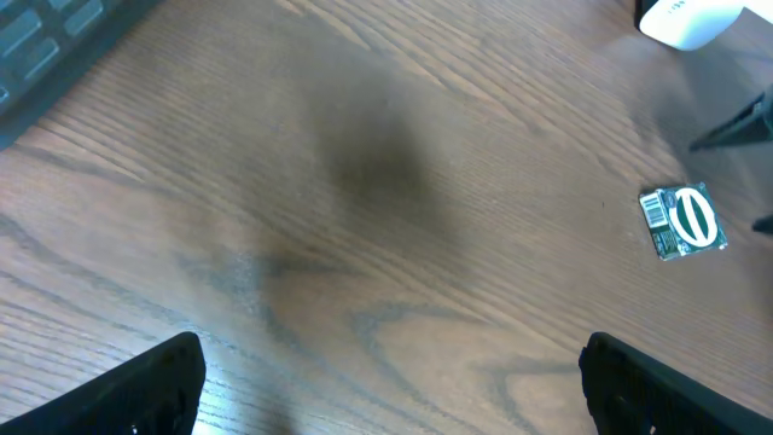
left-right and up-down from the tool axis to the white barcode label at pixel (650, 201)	Right: 253 mm and down: 80 mm
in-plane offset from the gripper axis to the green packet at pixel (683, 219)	Right: 281 mm and down: 93 mm
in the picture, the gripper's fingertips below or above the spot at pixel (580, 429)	Above
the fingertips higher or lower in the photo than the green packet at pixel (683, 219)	Lower
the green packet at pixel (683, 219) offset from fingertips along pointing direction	265 mm
